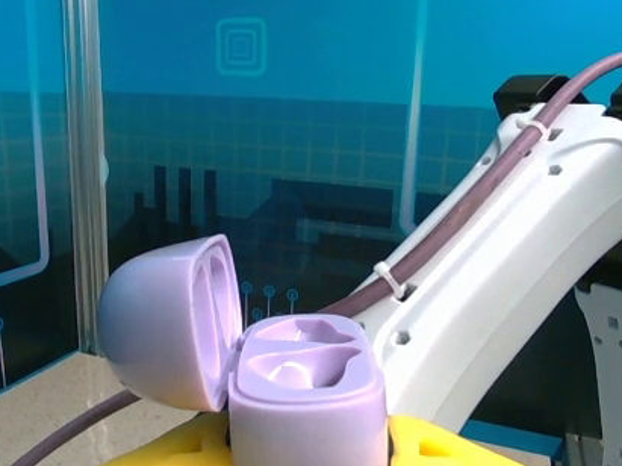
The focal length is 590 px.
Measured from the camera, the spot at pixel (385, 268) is 8.9 inches away.
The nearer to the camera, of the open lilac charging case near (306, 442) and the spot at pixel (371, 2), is the open lilac charging case near (306, 442).
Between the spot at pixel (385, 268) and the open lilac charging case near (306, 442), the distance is 6.4 inches.
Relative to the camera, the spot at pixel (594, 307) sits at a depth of 13.0 inches.
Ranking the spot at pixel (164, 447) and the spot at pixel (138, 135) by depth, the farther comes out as the spot at pixel (138, 135).
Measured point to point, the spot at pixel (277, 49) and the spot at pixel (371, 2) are 5.4 inches apart.
